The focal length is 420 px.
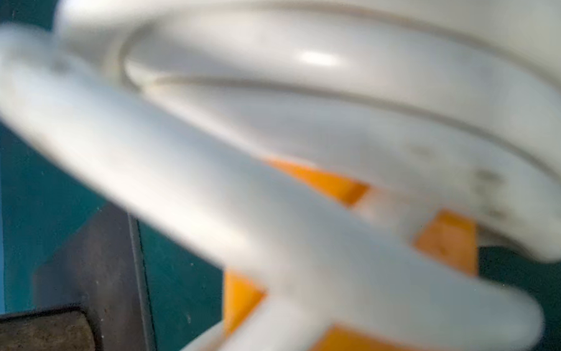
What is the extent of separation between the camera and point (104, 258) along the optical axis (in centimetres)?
23.9

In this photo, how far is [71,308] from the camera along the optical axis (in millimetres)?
248

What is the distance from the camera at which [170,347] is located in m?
0.196

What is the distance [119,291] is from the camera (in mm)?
227

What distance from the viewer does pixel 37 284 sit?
31.5 cm

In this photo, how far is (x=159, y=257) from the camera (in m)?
0.206

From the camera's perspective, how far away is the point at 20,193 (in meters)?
0.360

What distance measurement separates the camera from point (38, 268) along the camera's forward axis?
0.318 meters

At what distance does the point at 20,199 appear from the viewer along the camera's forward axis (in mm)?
359
